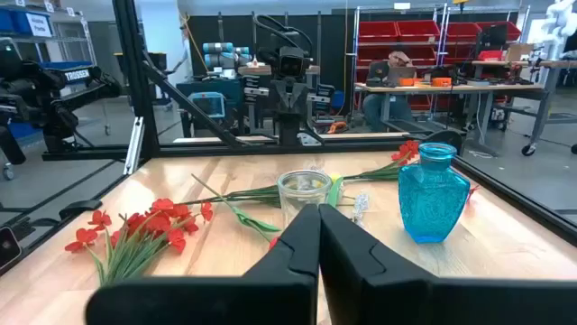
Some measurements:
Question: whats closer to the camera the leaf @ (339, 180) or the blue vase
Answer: the blue vase

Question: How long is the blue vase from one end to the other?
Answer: about 0.131 metres

